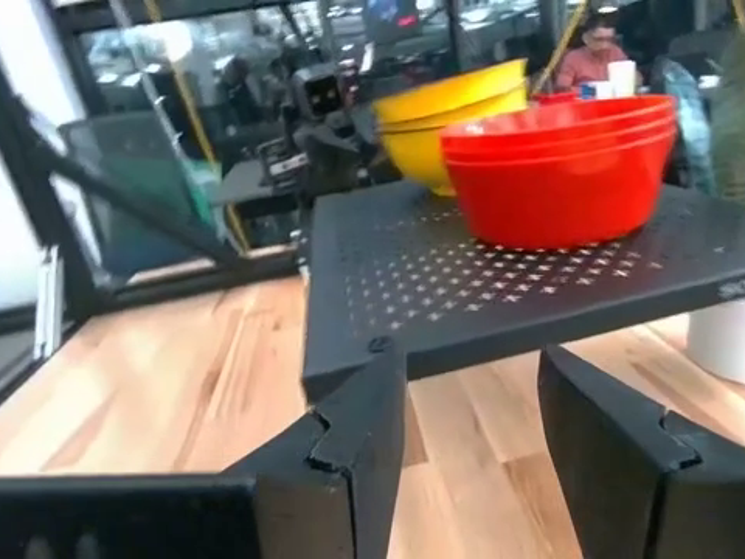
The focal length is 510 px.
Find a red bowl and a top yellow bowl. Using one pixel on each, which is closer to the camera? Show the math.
Red bowl: at (556, 202), depth ≈ 22.4 cm
Top yellow bowl: at (432, 100), depth ≈ 32.8 cm
Depths: 22.4 < 32.8
Closer to the camera: red bowl
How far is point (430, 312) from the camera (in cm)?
20.3
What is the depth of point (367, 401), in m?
0.078
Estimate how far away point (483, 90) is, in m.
0.328
